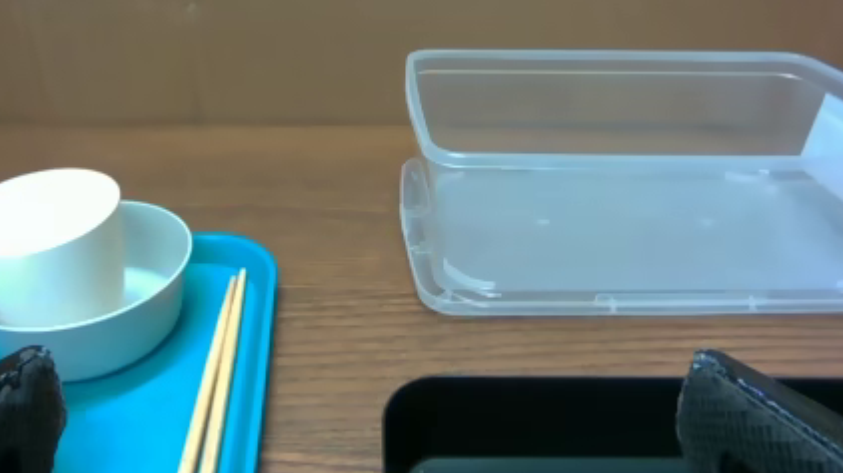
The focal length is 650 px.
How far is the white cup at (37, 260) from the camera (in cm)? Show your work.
True span ~ 8.0 cm
Endpoints: (30, 174), (44, 327)
Apparent span = sqrt((44 - 30)**2 + (327 - 174)**2) = 154 px
Distance from the camera = focal length * true span / apparent span = 650 * 8.0 / 154 = 33.8 cm
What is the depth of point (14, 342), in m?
0.314
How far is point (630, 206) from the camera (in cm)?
35.9
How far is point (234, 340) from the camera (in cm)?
35.6
